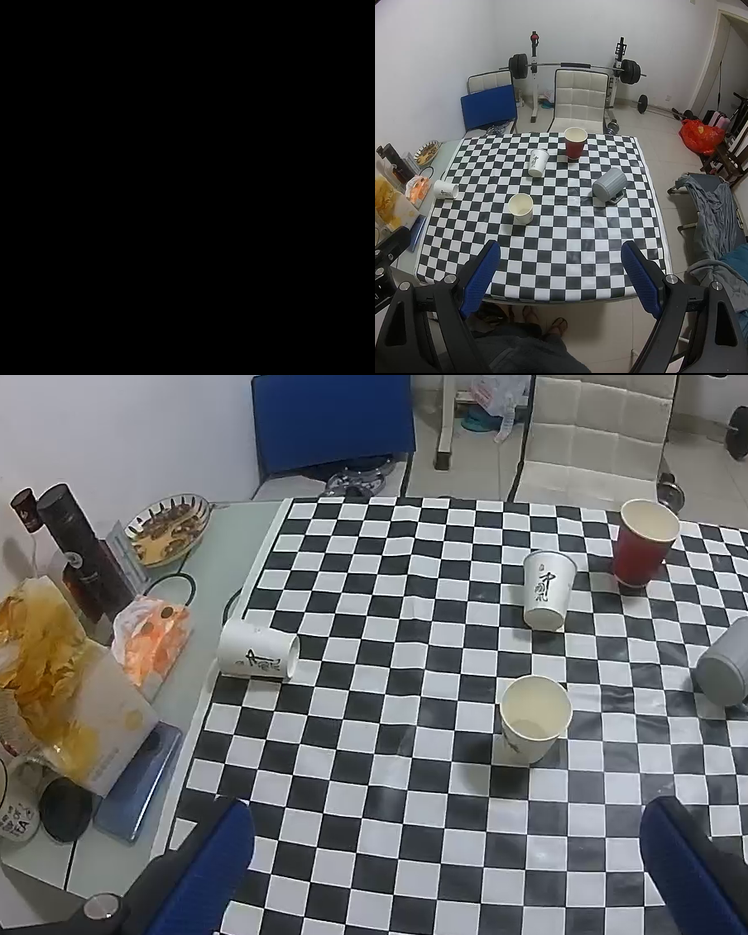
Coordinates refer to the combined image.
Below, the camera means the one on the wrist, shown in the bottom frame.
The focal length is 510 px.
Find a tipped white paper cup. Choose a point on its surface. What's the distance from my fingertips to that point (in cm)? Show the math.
Where the fingertips would meet: pixel (442, 788), depth ≈ 13.1 cm
Tipped white paper cup: pixel (258, 653), depth ≈ 57.2 cm
Ahead = object depth - fingertip depth = 57.2 - 13.1 = 44.1 cm
Right of the fingertips ≈ -21.8 cm
Down from the fingertips ≈ -3.7 cm
Straight-line distance = √(ahead² + right² + down²) = √(44.1² + (-21.8)² + (-3.7)²) = 49.3 cm
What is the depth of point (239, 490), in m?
1.21
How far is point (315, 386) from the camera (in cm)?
121.5
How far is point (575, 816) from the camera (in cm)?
51.4
